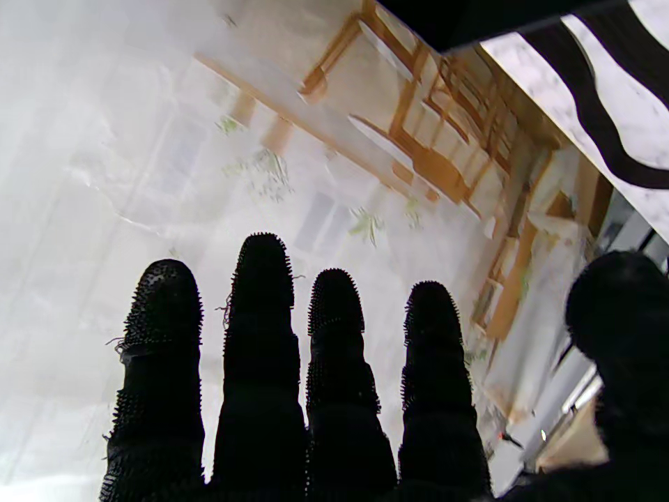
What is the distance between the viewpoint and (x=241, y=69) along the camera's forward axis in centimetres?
49.1

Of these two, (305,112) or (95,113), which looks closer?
(95,113)

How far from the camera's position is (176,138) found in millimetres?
470

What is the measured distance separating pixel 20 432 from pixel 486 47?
2.396 ft

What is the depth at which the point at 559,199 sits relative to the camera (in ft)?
3.621

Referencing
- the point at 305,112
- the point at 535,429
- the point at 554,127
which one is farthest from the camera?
the point at 535,429

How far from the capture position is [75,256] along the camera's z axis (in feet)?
1.460

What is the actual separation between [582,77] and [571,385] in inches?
82.15

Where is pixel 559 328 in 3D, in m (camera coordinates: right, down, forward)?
(0.776, 0.265, 1.293)

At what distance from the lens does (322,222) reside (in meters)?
0.605

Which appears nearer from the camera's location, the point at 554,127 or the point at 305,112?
the point at 305,112

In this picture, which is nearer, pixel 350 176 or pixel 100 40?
pixel 100 40

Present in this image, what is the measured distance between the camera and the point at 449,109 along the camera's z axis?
0.697 metres

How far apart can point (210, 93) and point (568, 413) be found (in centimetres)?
250.1

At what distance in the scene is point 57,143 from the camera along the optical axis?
41.2 centimetres

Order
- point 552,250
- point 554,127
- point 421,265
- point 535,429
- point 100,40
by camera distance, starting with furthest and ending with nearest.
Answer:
1. point 535,429
2. point 552,250
3. point 554,127
4. point 421,265
5. point 100,40

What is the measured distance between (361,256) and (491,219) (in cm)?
39.8

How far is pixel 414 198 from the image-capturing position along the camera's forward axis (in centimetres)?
70.7

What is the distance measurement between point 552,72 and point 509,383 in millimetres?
1061

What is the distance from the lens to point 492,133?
0.788 metres

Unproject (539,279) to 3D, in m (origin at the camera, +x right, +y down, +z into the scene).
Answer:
(0.632, 0.089, 1.161)

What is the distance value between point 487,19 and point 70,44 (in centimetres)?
42.1

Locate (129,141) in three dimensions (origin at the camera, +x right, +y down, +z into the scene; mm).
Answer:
(-239, -127, 445)
